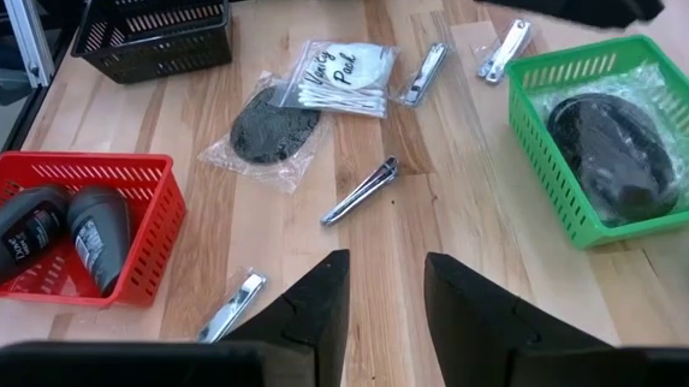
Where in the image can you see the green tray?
[591, 208]

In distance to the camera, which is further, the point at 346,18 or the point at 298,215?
the point at 346,18

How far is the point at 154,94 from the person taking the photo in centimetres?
41.7

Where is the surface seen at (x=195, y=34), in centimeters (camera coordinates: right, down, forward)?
(-14.5, -15.5, 38.3)

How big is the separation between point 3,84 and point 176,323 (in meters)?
0.398

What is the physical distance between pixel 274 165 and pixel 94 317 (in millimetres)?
181

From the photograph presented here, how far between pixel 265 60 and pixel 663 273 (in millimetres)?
396

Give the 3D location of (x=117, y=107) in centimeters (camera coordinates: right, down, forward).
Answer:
(-24.0, -9.1, 41.3)

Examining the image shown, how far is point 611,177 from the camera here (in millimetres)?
252

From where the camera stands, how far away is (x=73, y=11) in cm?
49.0

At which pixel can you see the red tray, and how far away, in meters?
(146,250), 0.271 meters

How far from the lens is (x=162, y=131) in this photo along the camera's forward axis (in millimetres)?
386

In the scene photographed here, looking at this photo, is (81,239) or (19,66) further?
(19,66)

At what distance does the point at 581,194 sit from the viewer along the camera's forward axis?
0.235 meters

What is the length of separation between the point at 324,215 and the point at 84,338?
0.199 metres

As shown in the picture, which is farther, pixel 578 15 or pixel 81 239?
pixel 81 239

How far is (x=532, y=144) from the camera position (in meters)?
0.296

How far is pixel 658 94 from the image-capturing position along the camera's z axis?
28.1 cm

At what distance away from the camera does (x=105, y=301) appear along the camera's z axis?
0.235m
